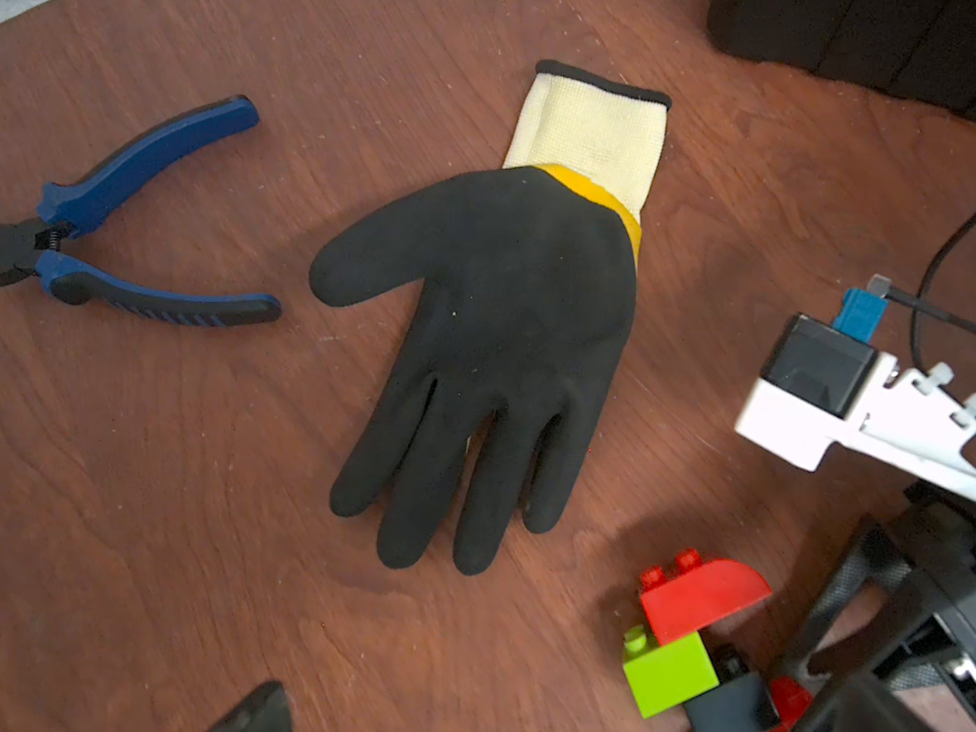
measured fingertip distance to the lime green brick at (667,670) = 0.134 meters
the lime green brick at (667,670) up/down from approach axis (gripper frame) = 0.101 meters down
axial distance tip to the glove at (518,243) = 0.208 meters
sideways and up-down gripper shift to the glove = 0.025 meters to the left; 0.021 meters up
